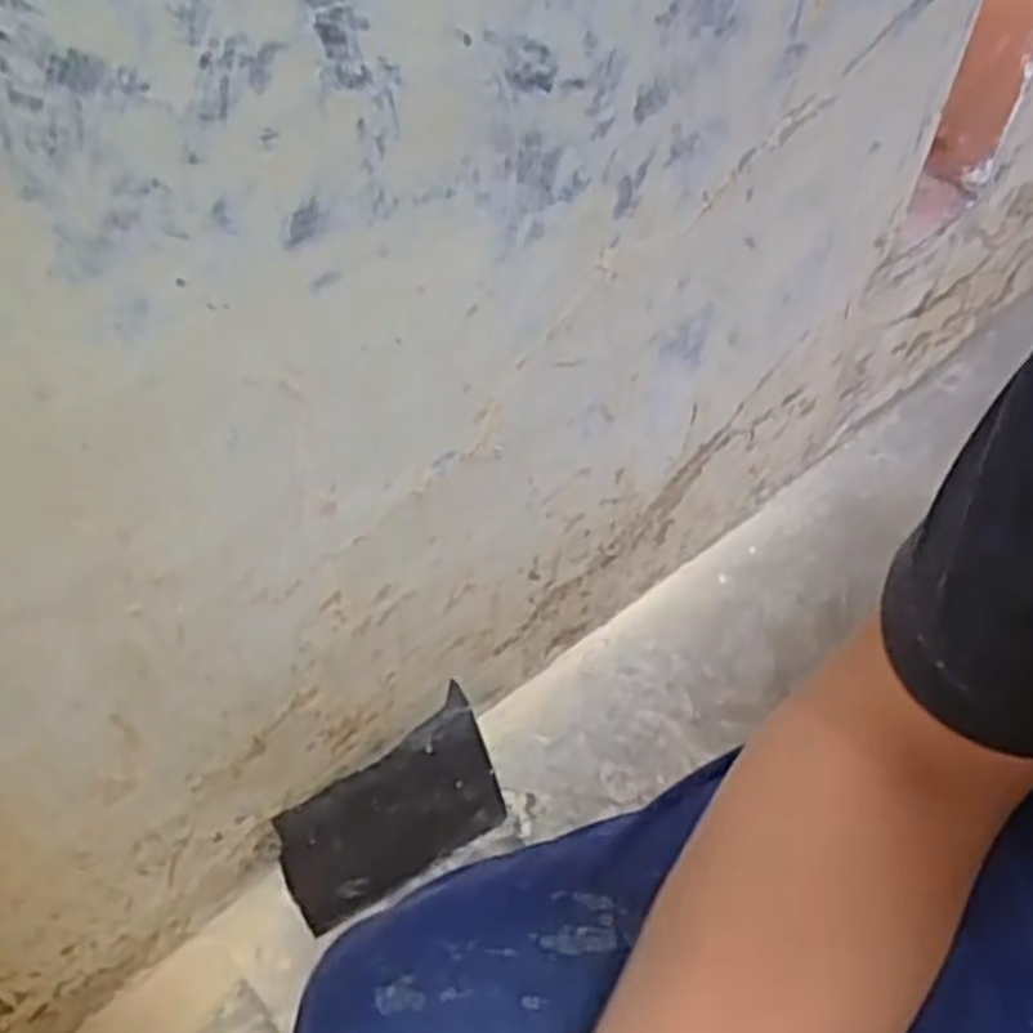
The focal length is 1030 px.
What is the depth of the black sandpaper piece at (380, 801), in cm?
84.7
